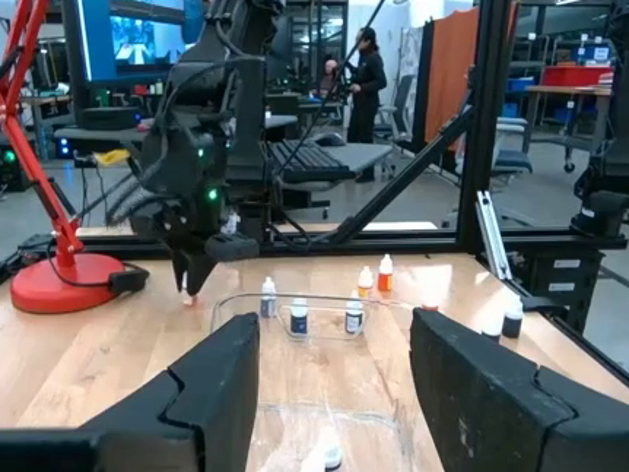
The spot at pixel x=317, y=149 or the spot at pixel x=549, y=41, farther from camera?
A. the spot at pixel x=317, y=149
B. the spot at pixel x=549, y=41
B.
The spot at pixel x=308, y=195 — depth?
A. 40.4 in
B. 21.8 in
A.
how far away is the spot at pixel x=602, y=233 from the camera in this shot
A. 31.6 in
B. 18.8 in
A.
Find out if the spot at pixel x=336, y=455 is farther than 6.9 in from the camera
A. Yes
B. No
A.
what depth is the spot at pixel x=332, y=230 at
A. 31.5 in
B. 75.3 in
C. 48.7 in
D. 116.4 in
A.
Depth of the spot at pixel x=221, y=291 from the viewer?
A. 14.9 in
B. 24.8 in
B.
